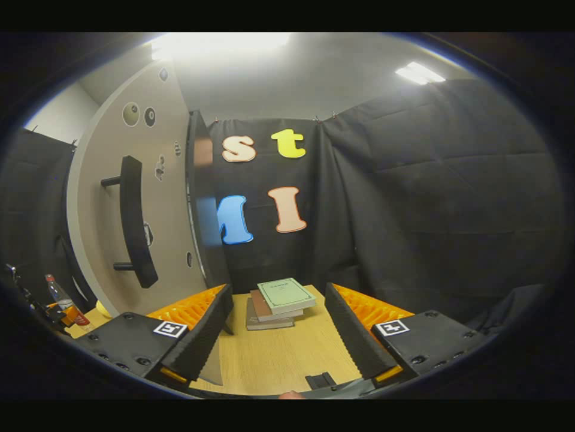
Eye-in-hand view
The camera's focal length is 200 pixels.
distance camera to the spot at column 248, row 368: 0.348 m.
the spot at column 293, row 257 depth from viewpoint: 0.999 m.
the spot at column 290, row 274 camera range: 1.002 m.
farther from viewpoint the spot at column 201, row 101 vs the spot at column 167, row 205: The spot at column 201, row 101.
distance camera to the spot at column 323, row 211: 0.994 m.
the spot at column 210, row 91 depth from viewpoint: 0.970 m.
the spot at column 248, row 368–the spot at column 323, row 211 distance: 0.841 m.
spatial distance the spot at column 290, row 274 to the spot at column 201, row 101: 1.305 m.
